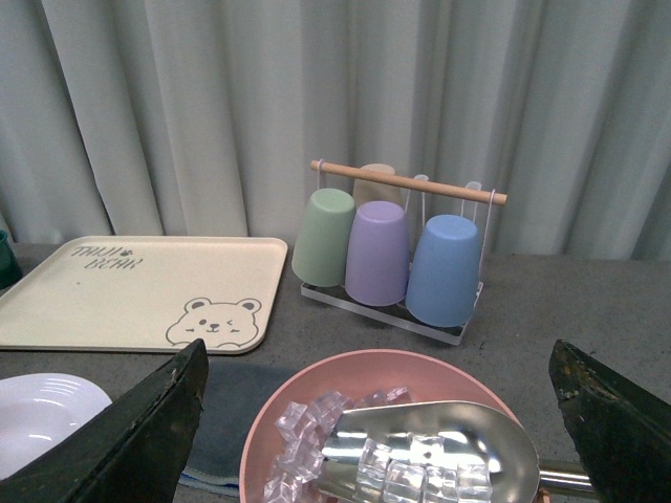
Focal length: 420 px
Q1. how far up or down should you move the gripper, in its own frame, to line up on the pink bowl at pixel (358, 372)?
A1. Move 19.9 centimeters down.

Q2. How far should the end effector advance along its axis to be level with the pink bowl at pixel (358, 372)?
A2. Something like 18.8 centimeters.

